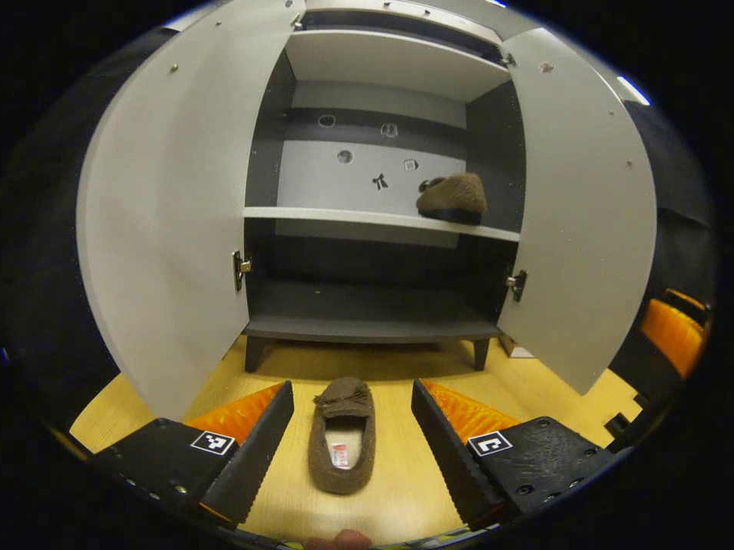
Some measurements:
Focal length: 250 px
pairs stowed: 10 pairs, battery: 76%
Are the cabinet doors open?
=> Yes, both cabinet doors are open.
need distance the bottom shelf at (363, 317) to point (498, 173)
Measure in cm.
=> It comes to 46.4 cm.
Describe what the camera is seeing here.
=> A gripper with black and orange jaws faces an open cabinet, with one brown fuzzy shoe on a shelf and another on the wooden surface in front.
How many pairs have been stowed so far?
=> 10 pairs
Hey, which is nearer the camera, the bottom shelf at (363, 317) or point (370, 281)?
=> I'd say the bottom shelf at (363, 317).
